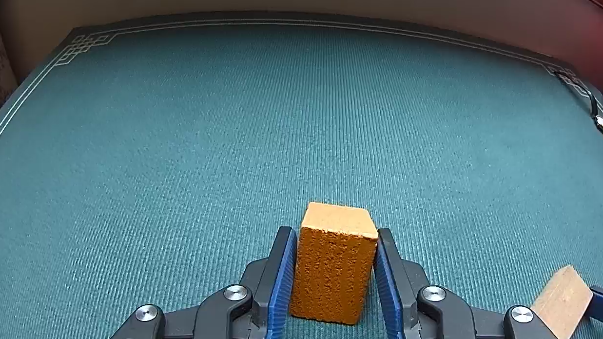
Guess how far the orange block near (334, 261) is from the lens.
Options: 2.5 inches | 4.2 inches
4.2 inches

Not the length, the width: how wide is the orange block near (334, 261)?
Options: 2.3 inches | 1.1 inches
1.1 inches

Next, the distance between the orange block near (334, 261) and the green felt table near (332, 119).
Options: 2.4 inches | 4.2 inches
4.2 inches

